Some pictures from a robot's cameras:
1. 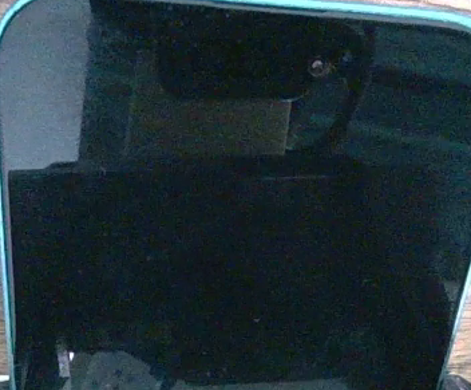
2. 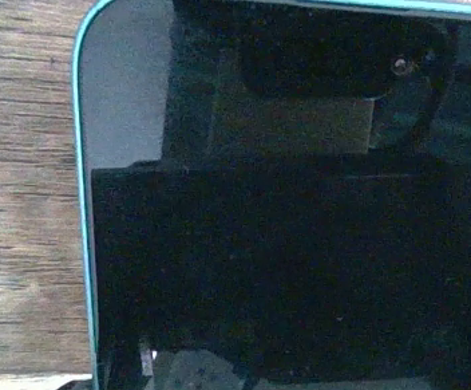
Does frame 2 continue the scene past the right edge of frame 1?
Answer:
no
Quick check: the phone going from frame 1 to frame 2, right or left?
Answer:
right
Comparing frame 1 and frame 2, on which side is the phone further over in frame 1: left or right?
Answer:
left
